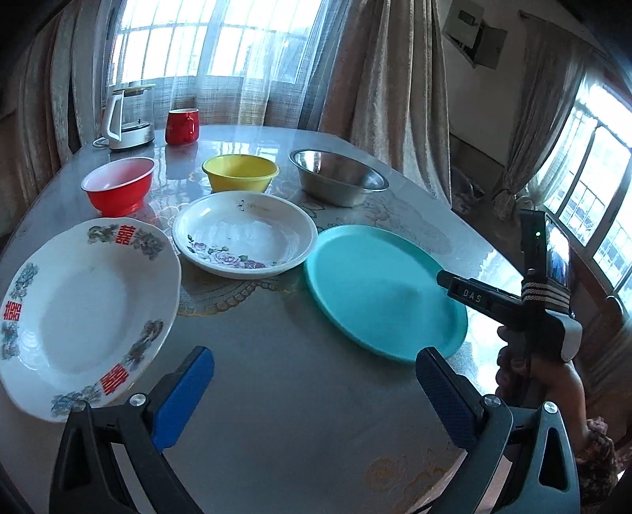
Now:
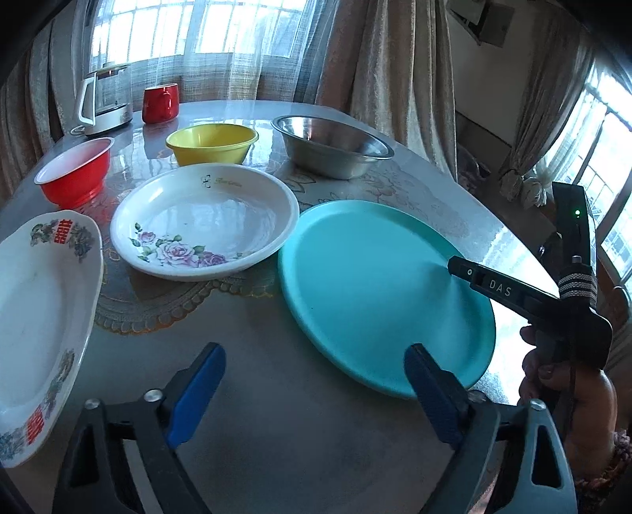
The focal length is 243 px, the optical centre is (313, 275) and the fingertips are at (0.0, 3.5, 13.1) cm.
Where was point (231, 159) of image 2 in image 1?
[258, 188]
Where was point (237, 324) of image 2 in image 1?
[276, 310]
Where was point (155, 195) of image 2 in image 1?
[202, 214]
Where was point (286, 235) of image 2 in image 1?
[308, 251]
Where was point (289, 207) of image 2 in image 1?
[310, 230]
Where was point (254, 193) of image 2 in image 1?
[280, 217]
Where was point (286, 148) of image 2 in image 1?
[300, 179]
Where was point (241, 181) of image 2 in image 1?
[269, 207]
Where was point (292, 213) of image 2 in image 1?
[312, 234]
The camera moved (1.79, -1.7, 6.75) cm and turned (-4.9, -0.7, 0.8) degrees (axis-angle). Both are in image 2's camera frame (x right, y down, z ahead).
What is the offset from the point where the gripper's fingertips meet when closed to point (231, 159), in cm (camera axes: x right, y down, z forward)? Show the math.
Same point in image 1: (258, 188)
Lens distortion: too large to triangulate
Depth ≈ 23.9 cm
Right of the camera ≈ -9.2 cm
Down from the camera ≈ -13.0 cm
Offset = (right, down, depth) - fingertips = (-9.2, -13.0, 23.9) - (0.0, 3.5, 13.1) = (-9.2, -16.5, 10.8) cm
Between the fingers? no
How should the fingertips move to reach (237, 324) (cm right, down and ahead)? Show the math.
Same point in image 1: (276, 310)
Lens distortion: too large to triangulate
Depth ≈ 14.1 cm
Right of the camera ≈ -4.7 cm
Down from the camera ≈ 3.0 cm
Offset = (right, down, depth) - fingertips = (-4.7, 3.0, 14.1) - (0.0, 3.5, 13.1) = (-4.7, -0.5, 1.0) cm
Between the fingers? maybe
